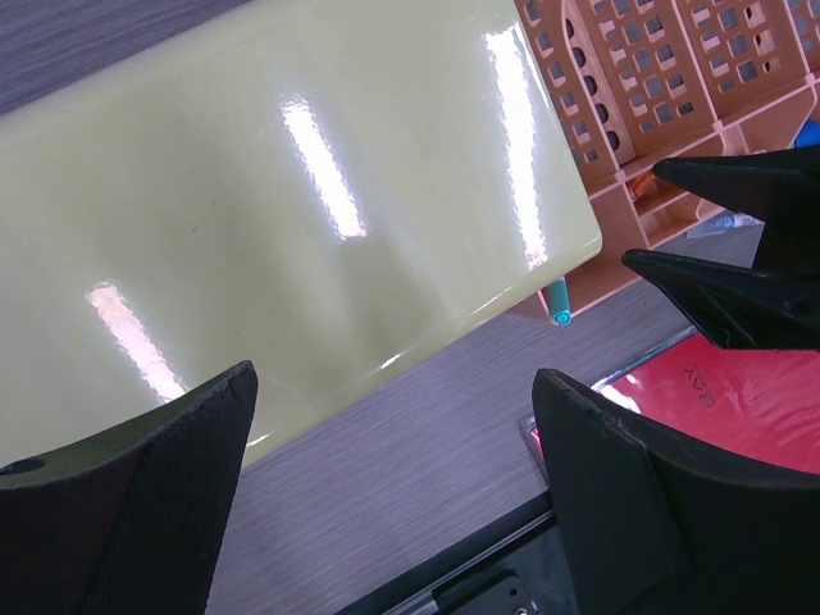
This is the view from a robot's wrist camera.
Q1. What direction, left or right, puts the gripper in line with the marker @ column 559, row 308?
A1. right

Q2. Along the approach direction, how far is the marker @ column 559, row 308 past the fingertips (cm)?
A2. 12.0 cm

